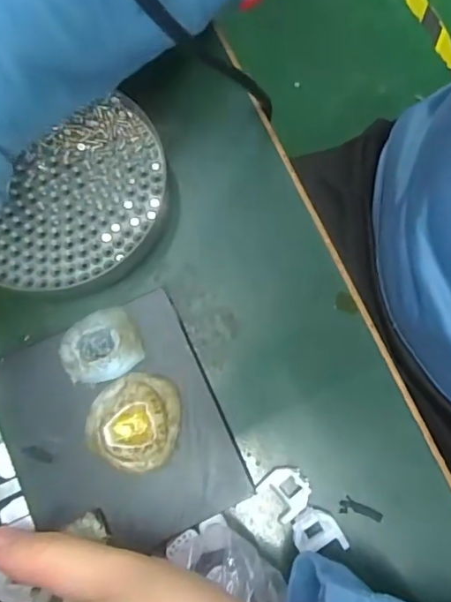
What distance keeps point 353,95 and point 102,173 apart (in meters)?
1.042

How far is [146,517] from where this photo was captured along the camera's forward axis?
232 mm

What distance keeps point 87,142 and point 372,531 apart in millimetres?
241

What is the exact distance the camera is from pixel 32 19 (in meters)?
0.196

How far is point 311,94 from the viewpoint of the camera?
117.3 cm

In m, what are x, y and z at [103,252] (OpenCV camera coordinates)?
(-0.060, -0.024, 0.267)

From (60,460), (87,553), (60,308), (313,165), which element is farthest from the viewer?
(313,165)

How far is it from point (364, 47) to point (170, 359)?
1203 mm

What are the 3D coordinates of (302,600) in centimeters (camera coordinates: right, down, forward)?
(3.2, 12.4, 21.8)

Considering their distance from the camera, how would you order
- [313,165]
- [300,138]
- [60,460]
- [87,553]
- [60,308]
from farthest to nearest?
[300,138], [313,165], [60,308], [60,460], [87,553]

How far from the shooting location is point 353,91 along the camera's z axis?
1.193 metres

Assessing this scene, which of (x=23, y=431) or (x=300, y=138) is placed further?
(x=300, y=138)

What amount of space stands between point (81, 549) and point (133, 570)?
0.024 meters

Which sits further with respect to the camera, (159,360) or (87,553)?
(159,360)

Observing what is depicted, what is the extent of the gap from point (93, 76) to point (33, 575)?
0.682ft

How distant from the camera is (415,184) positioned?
1.264ft

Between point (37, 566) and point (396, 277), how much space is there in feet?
1.016

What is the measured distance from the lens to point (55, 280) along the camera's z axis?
0.866 ft

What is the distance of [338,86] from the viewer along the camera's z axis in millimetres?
1229

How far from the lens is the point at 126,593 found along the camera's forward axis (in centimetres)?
17.9

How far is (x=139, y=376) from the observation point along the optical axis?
240mm

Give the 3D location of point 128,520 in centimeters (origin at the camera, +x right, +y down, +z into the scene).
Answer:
(-4.1, 9.4, 23.1)

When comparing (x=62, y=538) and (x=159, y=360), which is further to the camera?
(x=159, y=360)
